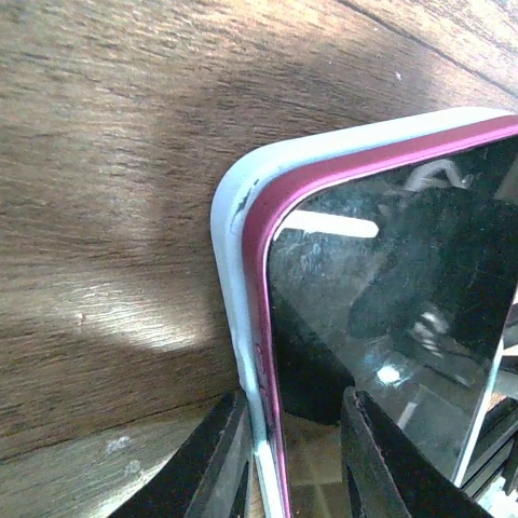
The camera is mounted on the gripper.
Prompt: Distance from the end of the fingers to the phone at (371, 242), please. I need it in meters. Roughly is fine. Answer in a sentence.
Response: The gap is 0.04 m.

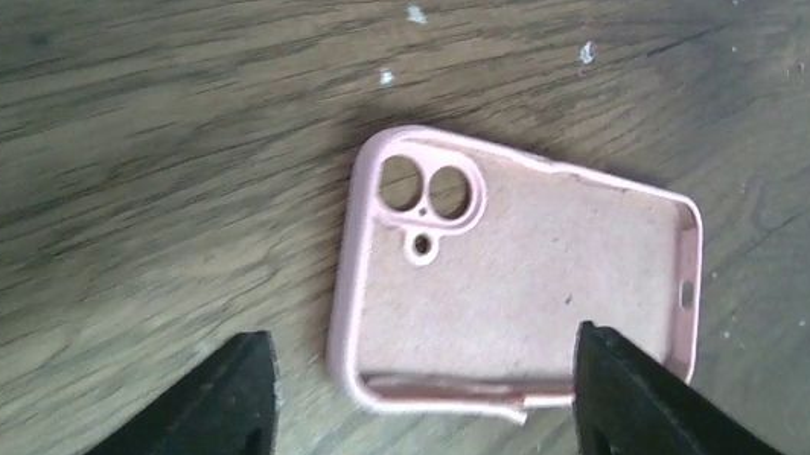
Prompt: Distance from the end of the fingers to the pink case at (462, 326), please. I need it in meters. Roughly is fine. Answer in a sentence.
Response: The gap is 0.09 m.

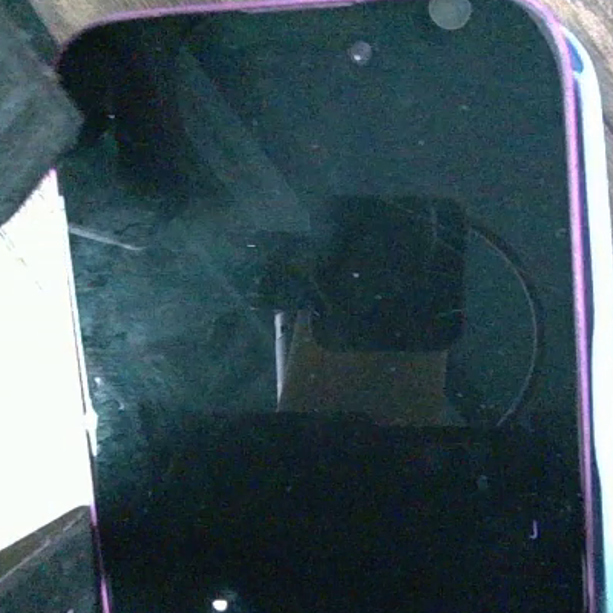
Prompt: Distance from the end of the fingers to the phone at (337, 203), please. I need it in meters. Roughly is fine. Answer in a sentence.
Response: The gap is 0.05 m.

